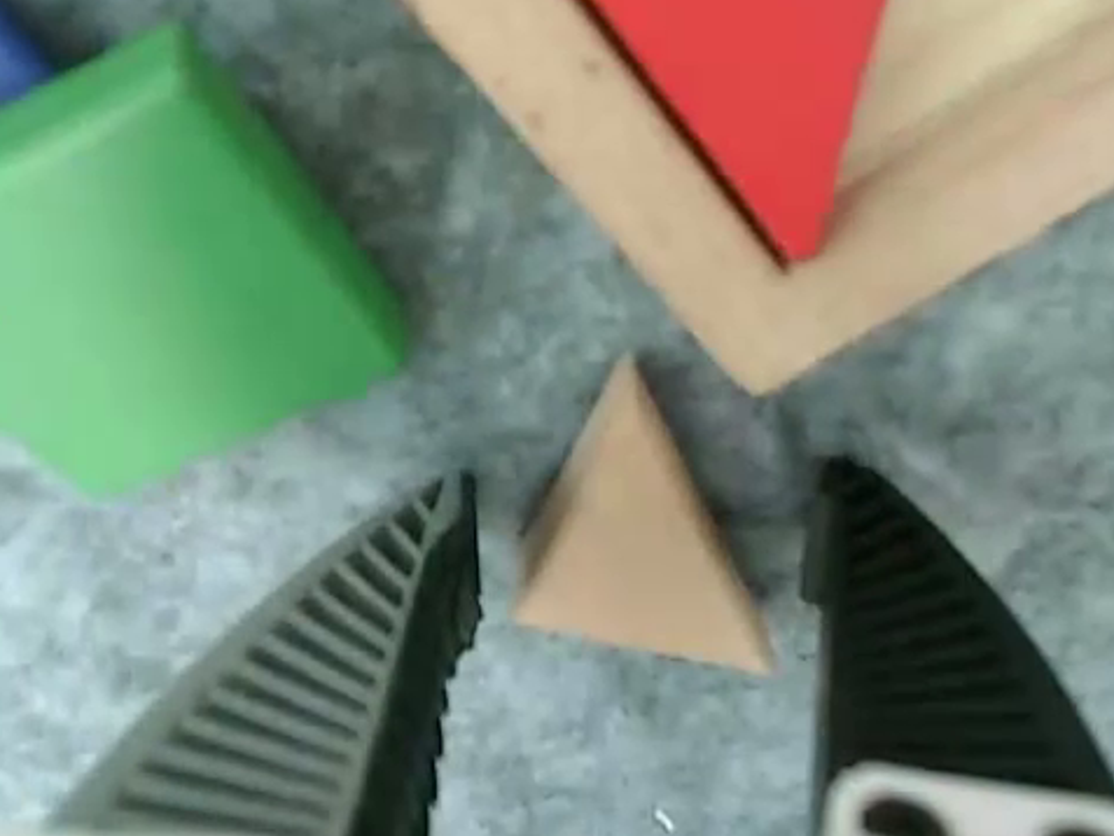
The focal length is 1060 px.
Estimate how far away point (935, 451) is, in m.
0.115
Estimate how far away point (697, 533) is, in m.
0.107
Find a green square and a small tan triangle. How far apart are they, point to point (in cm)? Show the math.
Green square: at (113, 258), depth ≈ 8.4 cm
Small tan triangle: at (636, 545), depth ≈ 10.7 cm
Difference in the image plane ≈ 5.1 cm
Depth difference = 10.7 − 8.4 = 2.3 cm
Distance = √(difference in the image plane² + depth difference²) = √(5.1² + 2.3²) = 5.6 cm
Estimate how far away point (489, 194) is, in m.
0.095
